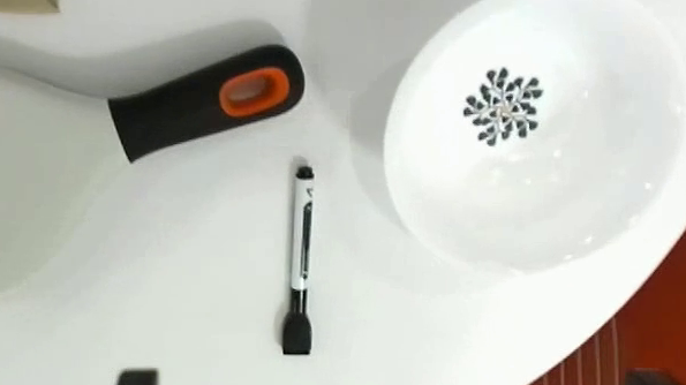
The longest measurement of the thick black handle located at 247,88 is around 10.1 cm.
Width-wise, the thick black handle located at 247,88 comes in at 3.2 cm.
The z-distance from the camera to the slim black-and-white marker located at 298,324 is 52.5 cm.
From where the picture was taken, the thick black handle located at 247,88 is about 44.3 cm away.
